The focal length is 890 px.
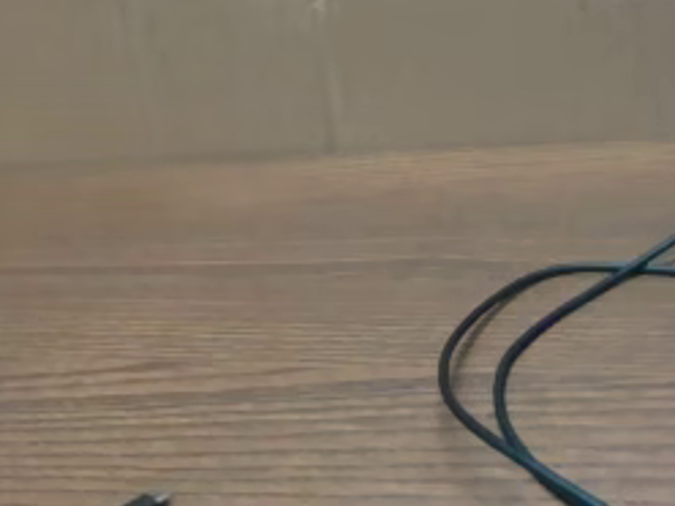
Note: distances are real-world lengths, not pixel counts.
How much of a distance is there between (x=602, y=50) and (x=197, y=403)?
35.7 centimetres

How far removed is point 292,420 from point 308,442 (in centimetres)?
1.7

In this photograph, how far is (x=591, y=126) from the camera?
0.61 m

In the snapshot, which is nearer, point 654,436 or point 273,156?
point 654,436

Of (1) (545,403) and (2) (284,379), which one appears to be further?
(2) (284,379)

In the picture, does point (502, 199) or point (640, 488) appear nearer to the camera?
point (640, 488)

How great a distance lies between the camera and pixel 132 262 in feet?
1.81

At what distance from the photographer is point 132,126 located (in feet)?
2.27

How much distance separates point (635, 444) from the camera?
1.187 ft

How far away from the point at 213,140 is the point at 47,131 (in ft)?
0.48

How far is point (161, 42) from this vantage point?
649 mm

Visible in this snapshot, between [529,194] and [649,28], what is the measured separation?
0.14 meters

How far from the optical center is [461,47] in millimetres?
604

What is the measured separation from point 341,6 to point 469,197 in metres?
0.16

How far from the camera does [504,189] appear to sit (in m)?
0.57

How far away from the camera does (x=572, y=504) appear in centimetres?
33.9

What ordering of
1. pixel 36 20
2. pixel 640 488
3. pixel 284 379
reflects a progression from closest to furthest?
pixel 640 488
pixel 284 379
pixel 36 20

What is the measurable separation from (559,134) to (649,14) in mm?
99

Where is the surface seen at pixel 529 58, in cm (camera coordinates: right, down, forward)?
(12.9, -13.2, 59.7)

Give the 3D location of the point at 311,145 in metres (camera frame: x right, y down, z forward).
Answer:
(-0.020, -0.082, 0.665)

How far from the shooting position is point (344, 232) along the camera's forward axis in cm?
55.1

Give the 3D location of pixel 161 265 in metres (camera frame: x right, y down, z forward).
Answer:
(-0.109, 0.007, 0.542)

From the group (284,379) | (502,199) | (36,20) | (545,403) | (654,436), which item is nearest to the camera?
(654,436)
